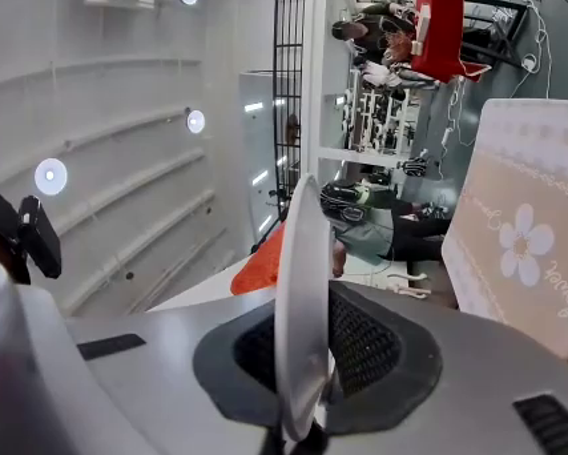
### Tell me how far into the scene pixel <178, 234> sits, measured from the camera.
5.73 meters.

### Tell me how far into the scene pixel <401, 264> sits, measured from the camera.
2.76 meters.

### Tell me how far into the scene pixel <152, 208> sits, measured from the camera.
4.90 meters.

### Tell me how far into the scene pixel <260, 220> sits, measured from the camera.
7.99 meters.

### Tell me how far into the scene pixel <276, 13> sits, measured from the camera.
2.91 meters.

